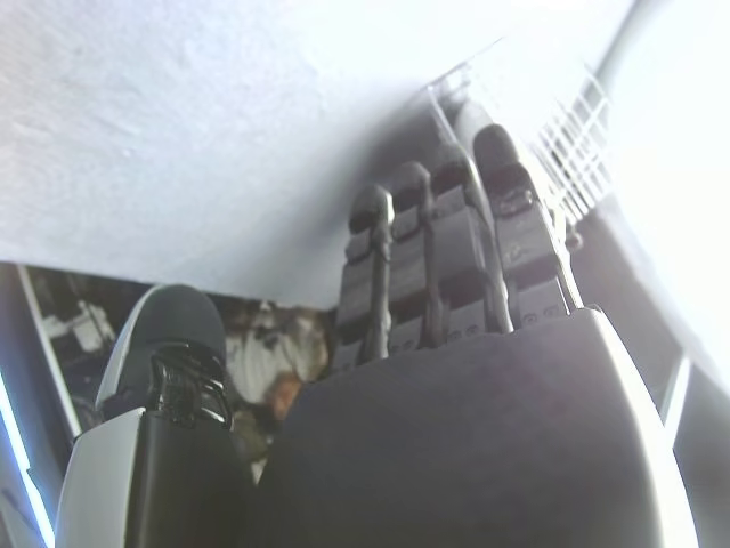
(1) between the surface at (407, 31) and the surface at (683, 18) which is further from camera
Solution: the surface at (683, 18)
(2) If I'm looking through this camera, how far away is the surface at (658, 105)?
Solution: approx. 46.0 centimetres
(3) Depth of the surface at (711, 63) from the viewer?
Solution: approx. 39.1 centimetres
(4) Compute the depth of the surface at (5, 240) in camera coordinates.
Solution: approx. 25.8 centimetres
